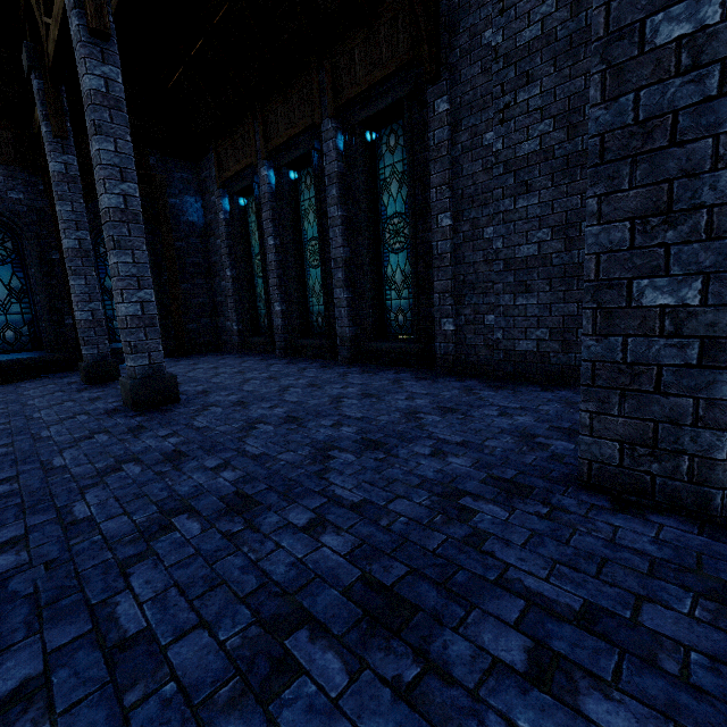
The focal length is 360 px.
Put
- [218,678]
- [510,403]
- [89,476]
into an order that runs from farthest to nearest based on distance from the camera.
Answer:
1. [510,403]
2. [89,476]
3. [218,678]

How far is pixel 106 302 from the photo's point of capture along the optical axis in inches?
481

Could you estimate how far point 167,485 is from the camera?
323 cm

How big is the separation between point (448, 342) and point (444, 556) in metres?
5.36

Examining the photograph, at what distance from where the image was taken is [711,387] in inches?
85.6

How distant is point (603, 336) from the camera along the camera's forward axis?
2521 mm

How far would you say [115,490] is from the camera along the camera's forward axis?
321cm

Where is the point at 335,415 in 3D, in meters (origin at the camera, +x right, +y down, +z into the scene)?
(-0.38, 0.71, 5.01)

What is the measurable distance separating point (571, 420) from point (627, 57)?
10.9 ft

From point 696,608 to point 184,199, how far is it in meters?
15.9

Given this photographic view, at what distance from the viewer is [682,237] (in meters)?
2.16

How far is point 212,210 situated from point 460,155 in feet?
33.3

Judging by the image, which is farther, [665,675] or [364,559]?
[364,559]

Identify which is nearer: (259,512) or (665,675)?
(665,675)

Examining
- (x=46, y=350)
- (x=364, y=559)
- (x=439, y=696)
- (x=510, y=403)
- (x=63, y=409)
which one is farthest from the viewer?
(x=46, y=350)

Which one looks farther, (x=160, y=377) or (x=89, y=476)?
(x=160, y=377)

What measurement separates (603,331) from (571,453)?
1.37m

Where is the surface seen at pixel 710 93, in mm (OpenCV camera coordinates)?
(1902, -1479, 1992)

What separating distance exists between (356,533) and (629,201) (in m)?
2.76

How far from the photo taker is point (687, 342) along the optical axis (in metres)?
2.22

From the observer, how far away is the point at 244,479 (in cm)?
325

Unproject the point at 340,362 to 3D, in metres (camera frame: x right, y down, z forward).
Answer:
(-0.61, -0.01, 9.50)

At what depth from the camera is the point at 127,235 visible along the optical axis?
18.7 feet
